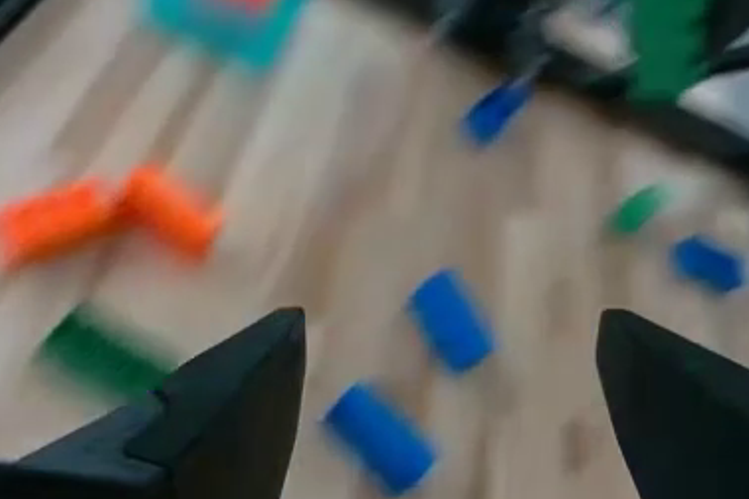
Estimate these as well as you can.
Q: Would the centre of the photo get closer to the red-orange block at (x=46, y=224) if the red-orange block at (x=46, y=224) were nudged slightly rightward?
A: yes
Q: Would a block dropped immediately to the image-right of the blue block at (x=381, y=434) crowd the space between the blue block at (x=381, y=434) and the red-orange block at (x=46, y=224)?
A: no
